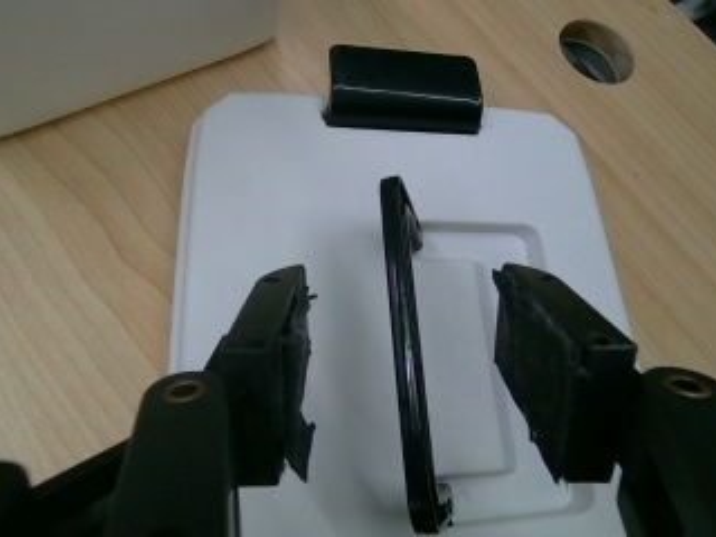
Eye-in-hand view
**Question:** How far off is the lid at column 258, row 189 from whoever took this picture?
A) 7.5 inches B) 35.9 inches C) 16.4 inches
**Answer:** A

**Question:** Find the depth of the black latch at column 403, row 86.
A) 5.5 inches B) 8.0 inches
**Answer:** B

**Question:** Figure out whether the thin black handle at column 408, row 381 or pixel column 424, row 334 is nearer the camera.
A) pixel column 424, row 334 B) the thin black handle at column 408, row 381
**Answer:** B

